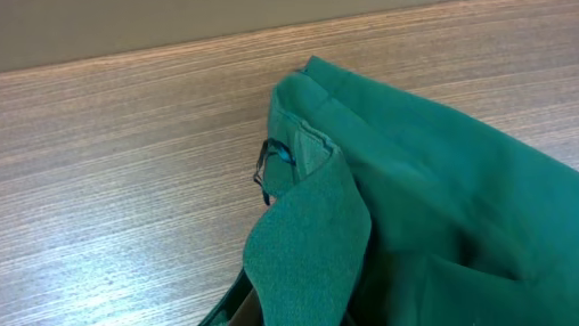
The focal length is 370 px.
**Question:** What depth would a depth sensor at the camera report for pixel 237,84? Answer in inches.
**Answer:** 14.5

**Question:** Range to pixel 33,272? Answer in inches.
**Answer:** 12.3

**Question:** Camera-to-pixel 298,41 range? Answer in inches.
**Answer:** 15.1

